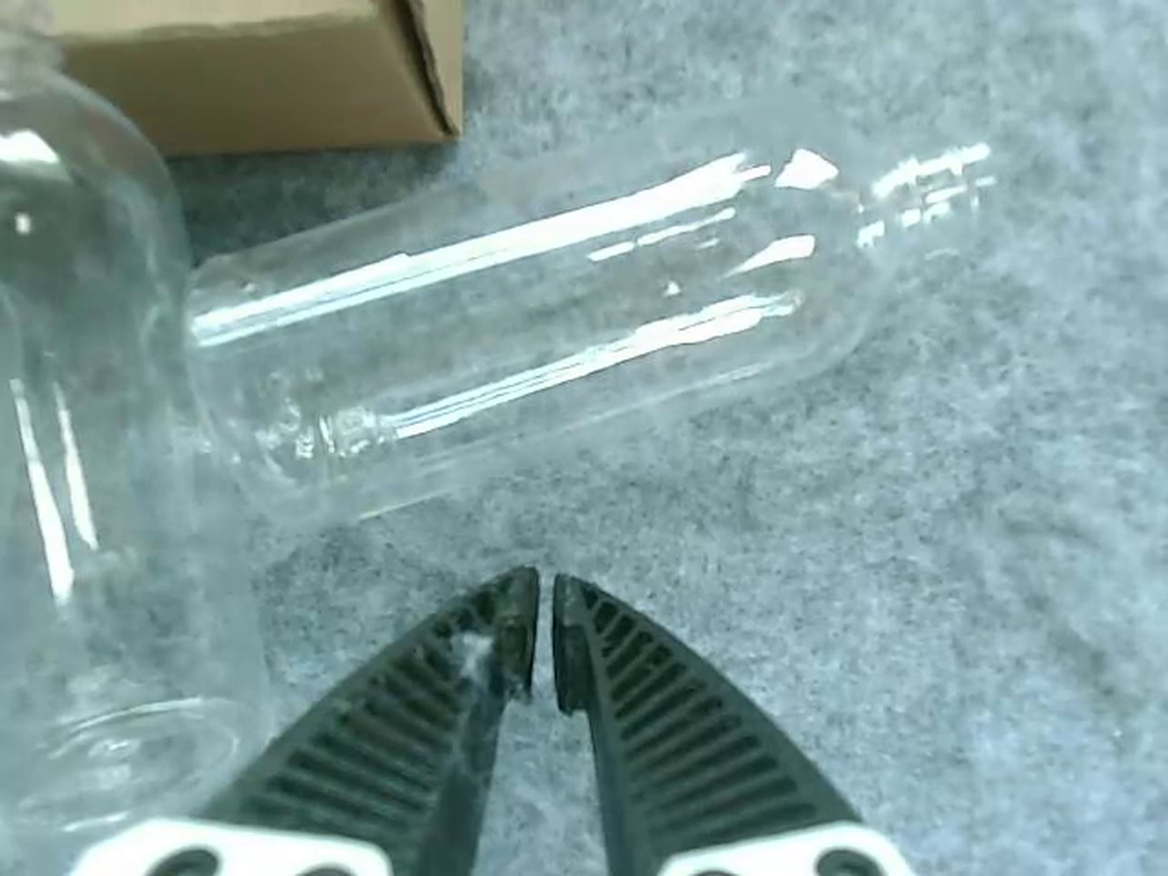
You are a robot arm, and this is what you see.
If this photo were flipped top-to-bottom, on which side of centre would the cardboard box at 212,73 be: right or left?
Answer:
Left
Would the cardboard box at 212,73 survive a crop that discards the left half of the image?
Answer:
No
